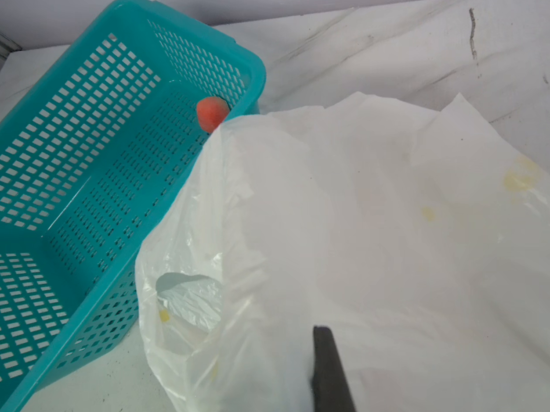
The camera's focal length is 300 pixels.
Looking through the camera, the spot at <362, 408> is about 173 mm away.
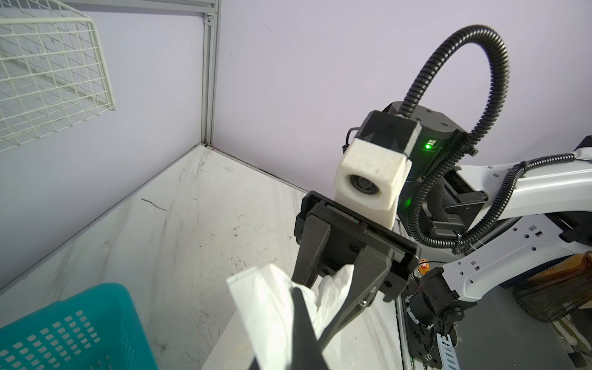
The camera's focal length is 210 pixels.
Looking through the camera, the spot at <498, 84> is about 129 mm away.
